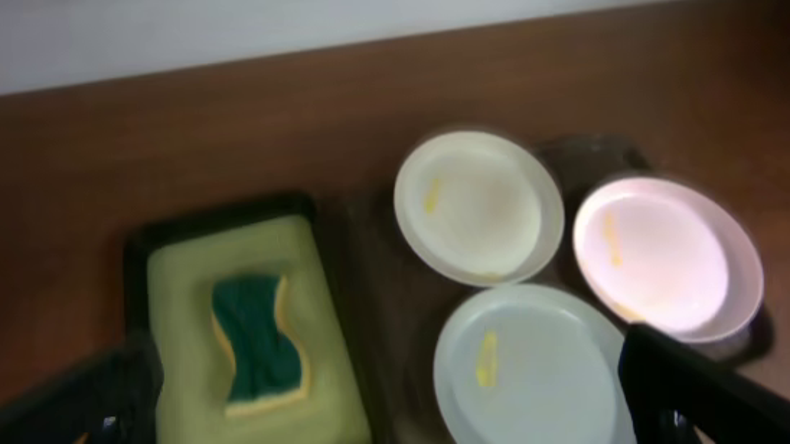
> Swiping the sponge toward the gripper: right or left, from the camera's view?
right
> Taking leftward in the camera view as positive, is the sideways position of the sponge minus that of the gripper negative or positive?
positive
